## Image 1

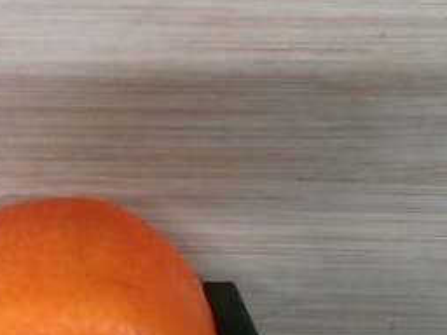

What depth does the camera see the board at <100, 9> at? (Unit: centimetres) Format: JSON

{"value_cm": 13.9}

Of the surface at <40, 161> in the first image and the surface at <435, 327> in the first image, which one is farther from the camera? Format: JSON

{"value": "surface at <435, 327> in the first image"}

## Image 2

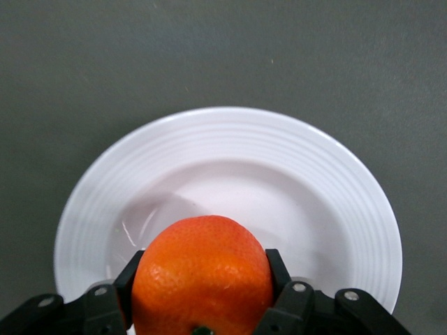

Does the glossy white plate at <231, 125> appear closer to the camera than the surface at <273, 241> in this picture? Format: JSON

{"value": true}

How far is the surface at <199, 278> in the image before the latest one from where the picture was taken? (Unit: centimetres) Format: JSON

{"value_cm": 16.2}

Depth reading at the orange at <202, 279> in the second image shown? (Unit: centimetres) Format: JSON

{"value_cm": 10.6}

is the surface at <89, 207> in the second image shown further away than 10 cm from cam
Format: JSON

{"value": true}

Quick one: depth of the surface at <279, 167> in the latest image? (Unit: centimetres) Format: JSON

{"value_cm": 16.5}

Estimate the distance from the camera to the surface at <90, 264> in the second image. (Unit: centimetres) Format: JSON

{"value_cm": 17.4}

